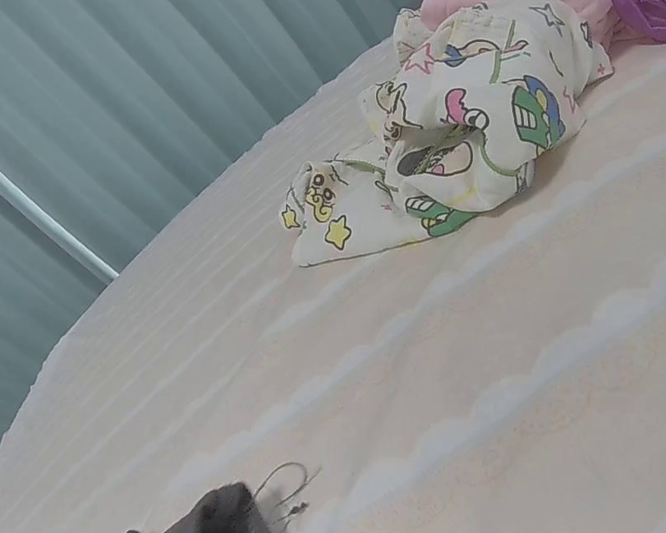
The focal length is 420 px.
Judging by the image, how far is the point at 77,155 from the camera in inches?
57.12

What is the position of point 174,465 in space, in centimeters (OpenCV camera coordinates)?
(-11.1, 12.8, 26.0)

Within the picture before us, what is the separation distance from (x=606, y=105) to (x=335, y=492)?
29.0 centimetres

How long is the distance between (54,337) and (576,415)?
205.5 centimetres

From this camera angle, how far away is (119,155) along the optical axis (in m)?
1.483

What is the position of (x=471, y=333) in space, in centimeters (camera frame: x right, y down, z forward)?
(6.0, 2.8, 17.6)

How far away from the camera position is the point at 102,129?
1.437m

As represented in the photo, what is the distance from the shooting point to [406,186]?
260mm

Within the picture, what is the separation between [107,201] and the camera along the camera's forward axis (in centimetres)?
153.5

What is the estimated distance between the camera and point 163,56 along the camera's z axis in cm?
138.4

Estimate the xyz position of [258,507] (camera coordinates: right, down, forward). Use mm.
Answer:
(-38, 110, 179)

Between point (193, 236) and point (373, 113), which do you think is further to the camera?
point (193, 236)

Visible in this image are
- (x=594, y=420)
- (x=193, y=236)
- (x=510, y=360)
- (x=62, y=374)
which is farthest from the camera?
(x=62, y=374)

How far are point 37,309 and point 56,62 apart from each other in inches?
37.48

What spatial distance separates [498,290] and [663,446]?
0.103 m

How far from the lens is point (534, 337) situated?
0.154 metres

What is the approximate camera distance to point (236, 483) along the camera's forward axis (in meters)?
0.188

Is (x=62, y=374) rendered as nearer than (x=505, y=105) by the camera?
No

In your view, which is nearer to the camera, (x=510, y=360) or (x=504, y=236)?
(x=510, y=360)

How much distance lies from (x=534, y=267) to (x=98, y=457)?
424 mm

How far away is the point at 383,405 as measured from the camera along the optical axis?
179mm

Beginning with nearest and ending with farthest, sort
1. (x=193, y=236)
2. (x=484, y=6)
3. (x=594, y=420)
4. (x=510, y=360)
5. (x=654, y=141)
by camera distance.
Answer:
1. (x=594, y=420)
2. (x=510, y=360)
3. (x=654, y=141)
4. (x=484, y=6)
5. (x=193, y=236)

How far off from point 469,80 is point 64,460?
573 millimetres
